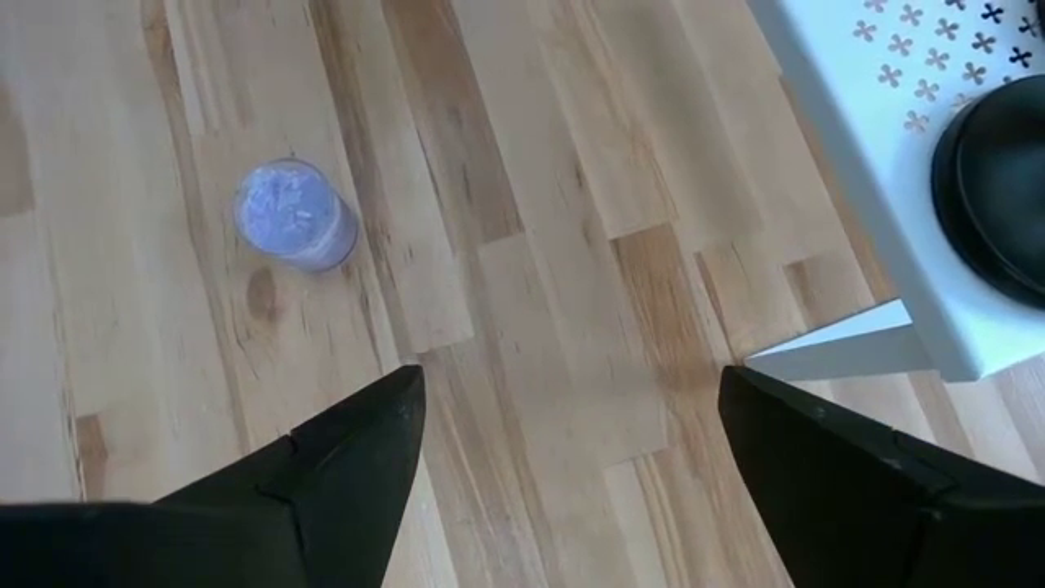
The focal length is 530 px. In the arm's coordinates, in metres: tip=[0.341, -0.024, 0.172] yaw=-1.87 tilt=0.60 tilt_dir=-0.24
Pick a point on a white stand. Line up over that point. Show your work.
White stand: pixel (869, 345)
Going straight down, the gripper lands at: (568, 410)
Gap right in the picture ≈ 0.103 m
Gap up in the picture ≈ 0.019 m
Picture right, in the arm's axes = (cos(yaw), sin(yaw)) = (cos(-1.87), sin(-1.87)) = (-0.295, -0.956)
Picture up, in the arm's axes = (-sin(yaw), cos(yaw)) = (0.956, -0.295)
Move = gap right · picture right + gap up · picture up = 0.103 · (-0.295, -0.956) + 0.019 · (0.956, -0.295) = (-0.012, -0.104) m
Target = tip + move = (0.341, -0.024) + (-0.012, -0.104) = (0.329, -0.128) m
Distance to move = √((-0.012)² + (-0.104)²) = 0.105 m
Lined up already (within 0.02 m)? 0.105 ≥ 0.02, so no
